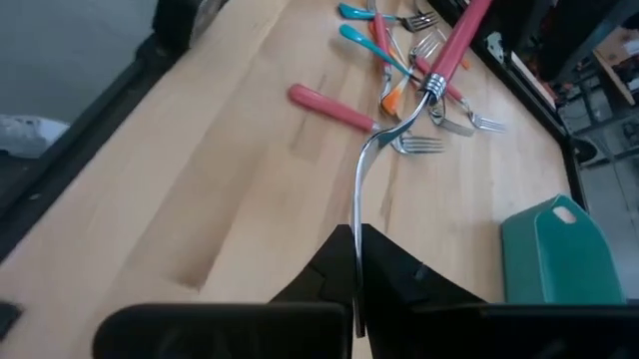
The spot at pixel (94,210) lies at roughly 17.3 centimetres from the camera.
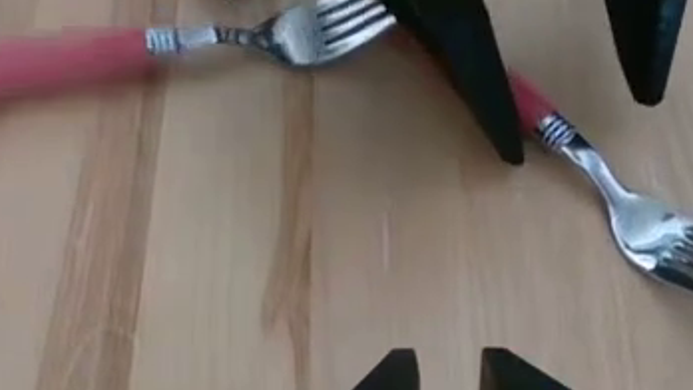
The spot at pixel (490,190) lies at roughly 19.6 centimetres from the camera.
